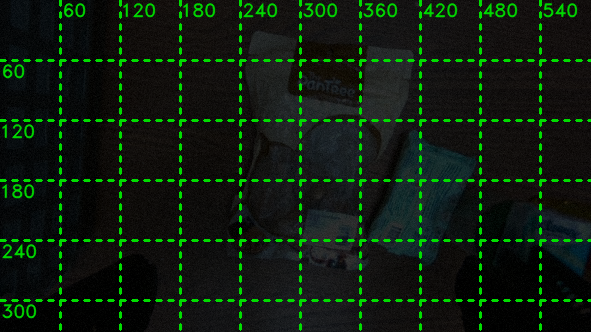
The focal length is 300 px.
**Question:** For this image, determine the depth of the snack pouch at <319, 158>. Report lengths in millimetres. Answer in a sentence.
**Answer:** From the lens, the snack pouch at <319, 158> is about 282 mm away.

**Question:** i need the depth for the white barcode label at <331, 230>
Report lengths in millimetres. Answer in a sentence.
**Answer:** The camera's distance to the white barcode label at <331, 230> comes out to 285 mm.

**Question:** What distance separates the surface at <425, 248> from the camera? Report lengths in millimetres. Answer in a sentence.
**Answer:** By my estimate, the surface at <425, 248> is 306 mm from the camera.

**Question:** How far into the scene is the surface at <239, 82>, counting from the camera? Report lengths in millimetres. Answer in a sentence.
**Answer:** By my estimate, the surface at <239, 82> is 300 mm from the camera.

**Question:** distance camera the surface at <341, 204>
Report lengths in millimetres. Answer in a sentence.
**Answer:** Looking through the camera, the surface at <341, 204> is about 283 mm away.

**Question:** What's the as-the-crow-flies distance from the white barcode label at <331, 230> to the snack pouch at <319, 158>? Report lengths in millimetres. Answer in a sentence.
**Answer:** The snack pouch at <319, 158> lies at a distance from the white barcode label at <331, 230> of about 69 mm.

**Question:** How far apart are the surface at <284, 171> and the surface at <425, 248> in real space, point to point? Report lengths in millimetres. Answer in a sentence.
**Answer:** Going straight from the surface at <284, 171> to the surface at <425, 248> covers 165 mm.

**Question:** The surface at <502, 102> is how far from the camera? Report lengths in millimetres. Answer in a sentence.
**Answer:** Looking through the camera, the surface at <502, 102> is about 312 mm away.

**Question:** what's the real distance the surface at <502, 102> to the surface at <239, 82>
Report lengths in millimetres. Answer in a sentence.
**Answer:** The segment joining the surface at <502, 102> and the surface at <239, 82> has a length of 274 mm.

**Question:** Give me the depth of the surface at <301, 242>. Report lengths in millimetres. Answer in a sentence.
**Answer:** Along the camera's viewing axis, the surface at <301, 242> is 293 mm out.

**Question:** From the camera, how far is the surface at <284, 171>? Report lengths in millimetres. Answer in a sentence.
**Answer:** By my estimate, the surface at <284, 171> is 280 mm from the camera.

